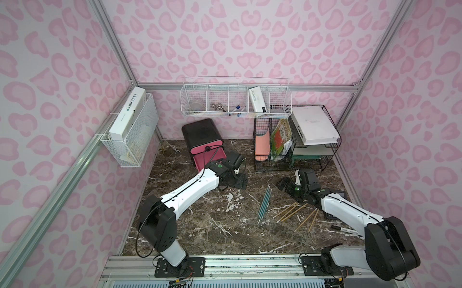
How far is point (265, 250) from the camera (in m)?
0.797
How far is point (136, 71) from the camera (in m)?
0.918
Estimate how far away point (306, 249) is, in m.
0.797
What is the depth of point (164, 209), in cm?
45.9
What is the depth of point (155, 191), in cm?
98.4
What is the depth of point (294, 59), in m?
0.887
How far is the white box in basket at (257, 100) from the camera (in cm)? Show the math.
Edges: (253, 87), (261, 112)
True span ≈ 13.6 cm
Apparent span = √((261 - 253)² + (112 - 87)²) = 26 px
Focal length ≈ 180 px
Distance = focal length × true span / apparent span = 180 × 13.6 / 26 = 94.2 cm
